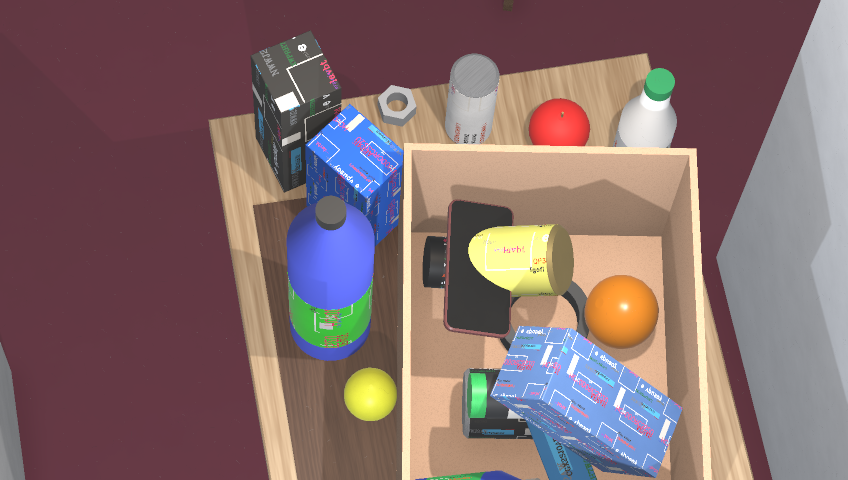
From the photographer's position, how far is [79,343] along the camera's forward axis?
130.72 inches

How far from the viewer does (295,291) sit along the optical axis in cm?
240.3

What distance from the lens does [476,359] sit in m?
2.548

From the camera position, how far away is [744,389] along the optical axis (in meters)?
3.332

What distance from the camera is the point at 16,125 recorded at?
11.305 ft

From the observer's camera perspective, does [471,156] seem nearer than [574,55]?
Yes

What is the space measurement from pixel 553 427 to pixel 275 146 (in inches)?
18.26

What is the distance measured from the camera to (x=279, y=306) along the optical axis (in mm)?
2566

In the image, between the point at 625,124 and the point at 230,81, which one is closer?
the point at 625,124

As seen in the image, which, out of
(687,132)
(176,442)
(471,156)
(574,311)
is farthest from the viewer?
(687,132)

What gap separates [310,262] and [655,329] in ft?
1.471

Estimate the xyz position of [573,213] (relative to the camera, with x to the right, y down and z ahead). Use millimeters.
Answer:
(162, -29, 2553)

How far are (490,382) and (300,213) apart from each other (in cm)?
25.5

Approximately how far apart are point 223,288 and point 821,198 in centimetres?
94.4

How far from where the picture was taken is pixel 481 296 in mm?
2426

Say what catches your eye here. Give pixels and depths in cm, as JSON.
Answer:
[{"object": "bottle", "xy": [330, 278], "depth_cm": 232.7}, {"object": "nut", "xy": [400, 96], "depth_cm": 265.9}]

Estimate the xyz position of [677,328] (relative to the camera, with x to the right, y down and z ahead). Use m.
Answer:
(0.266, 0.093, 2.475)

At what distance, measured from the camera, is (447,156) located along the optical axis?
2416mm
